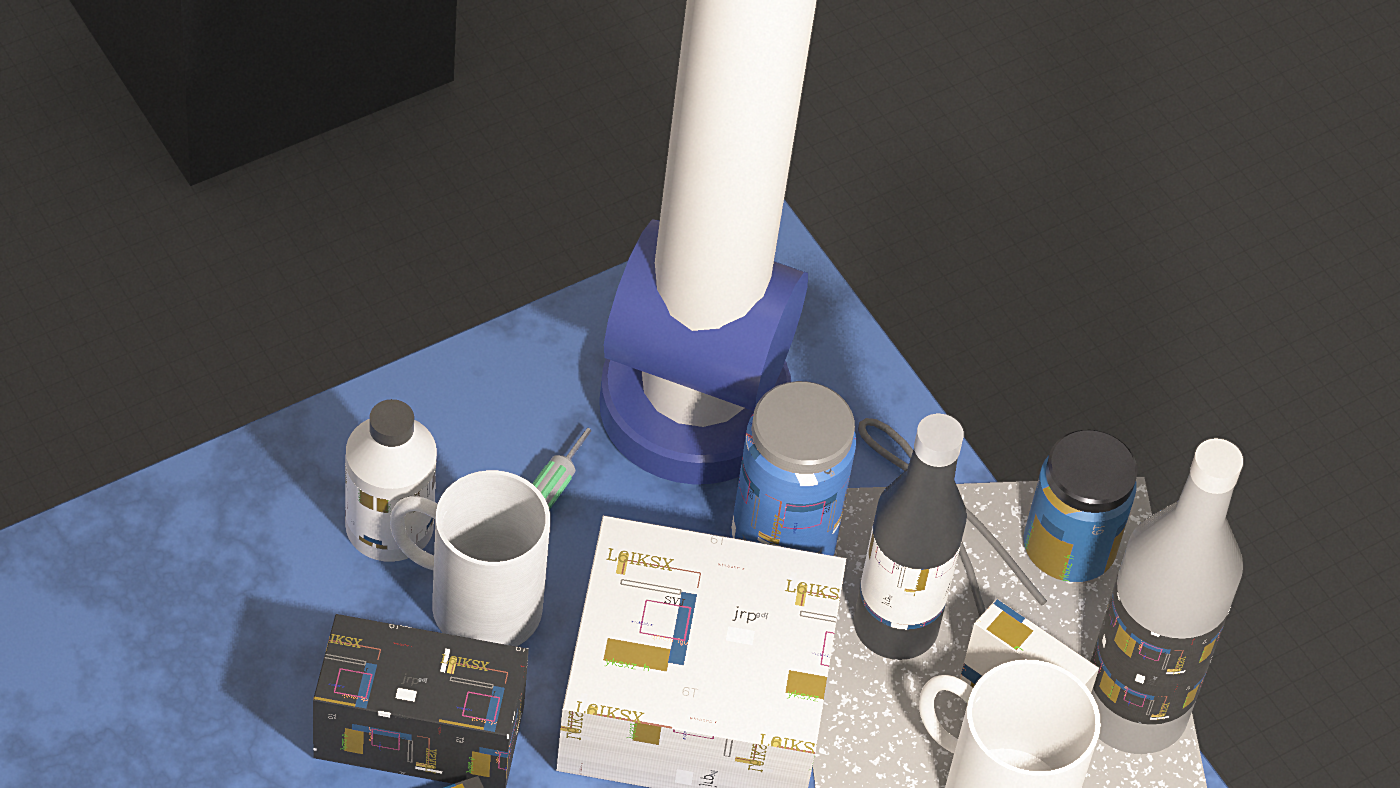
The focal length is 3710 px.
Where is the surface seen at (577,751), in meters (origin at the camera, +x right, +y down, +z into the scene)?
(-0.081, 0.237, 2.457)

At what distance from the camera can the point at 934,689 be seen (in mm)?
2446

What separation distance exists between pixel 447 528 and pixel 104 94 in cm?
135.0

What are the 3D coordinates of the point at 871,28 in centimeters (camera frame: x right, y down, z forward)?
(17.8, -38.0, 386.2)

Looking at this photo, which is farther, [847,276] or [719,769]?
[847,276]

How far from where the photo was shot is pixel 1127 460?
8.340ft

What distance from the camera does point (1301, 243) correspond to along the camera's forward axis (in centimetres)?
374.1

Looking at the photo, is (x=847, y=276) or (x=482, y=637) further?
(x=847, y=276)

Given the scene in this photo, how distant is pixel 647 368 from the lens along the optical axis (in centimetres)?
256.3

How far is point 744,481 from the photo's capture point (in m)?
2.516

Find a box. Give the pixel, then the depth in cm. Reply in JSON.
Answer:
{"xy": [699, 660], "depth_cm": 244.6}

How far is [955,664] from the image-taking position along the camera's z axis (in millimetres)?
2557

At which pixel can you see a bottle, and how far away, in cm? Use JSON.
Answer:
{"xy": [1169, 609], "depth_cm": 238.0}

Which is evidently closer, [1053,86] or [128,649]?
[128,649]

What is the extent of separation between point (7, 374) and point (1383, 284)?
53.50 inches

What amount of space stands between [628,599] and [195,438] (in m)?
1.117

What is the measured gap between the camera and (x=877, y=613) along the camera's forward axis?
2.520 metres

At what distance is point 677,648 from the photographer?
245.0 centimetres

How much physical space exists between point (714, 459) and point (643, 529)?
0.121 m
